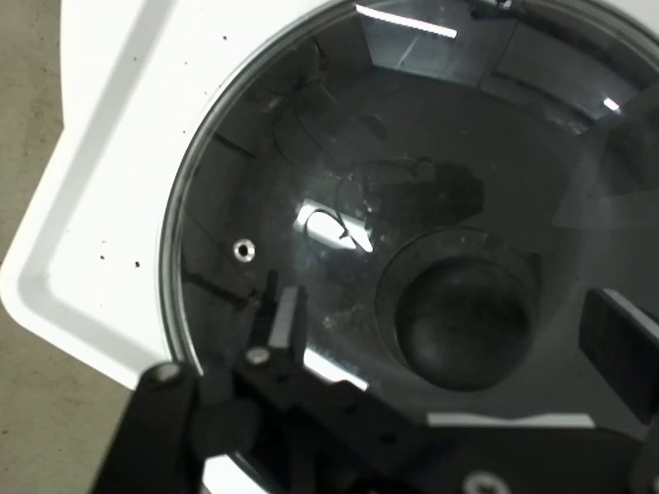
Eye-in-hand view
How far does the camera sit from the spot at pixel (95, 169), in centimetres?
about 33.9 cm
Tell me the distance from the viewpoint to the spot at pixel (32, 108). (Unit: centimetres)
about 115.0 cm
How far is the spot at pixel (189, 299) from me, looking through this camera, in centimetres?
about 20.7 cm
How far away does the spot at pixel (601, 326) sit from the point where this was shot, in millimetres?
about 144 mm
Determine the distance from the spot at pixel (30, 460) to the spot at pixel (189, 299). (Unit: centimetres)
about 144.5 cm
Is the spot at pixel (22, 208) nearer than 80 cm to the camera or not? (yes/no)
no
